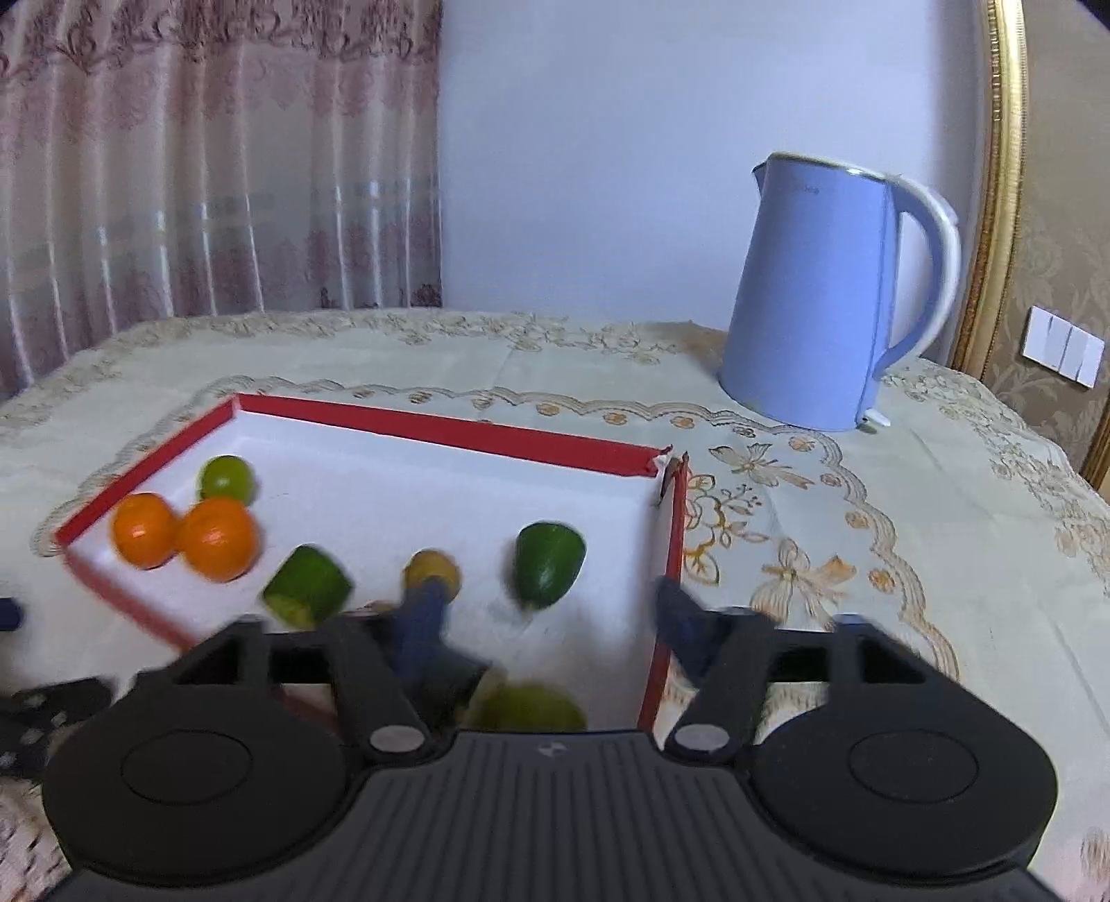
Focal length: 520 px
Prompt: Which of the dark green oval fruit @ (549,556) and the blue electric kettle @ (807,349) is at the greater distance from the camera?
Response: The blue electric kettle.

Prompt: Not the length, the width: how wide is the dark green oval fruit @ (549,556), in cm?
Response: 3.0 cm.

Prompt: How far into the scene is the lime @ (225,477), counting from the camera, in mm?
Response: 252 mm.

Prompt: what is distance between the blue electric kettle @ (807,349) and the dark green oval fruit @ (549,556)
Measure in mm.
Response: 294 mm.

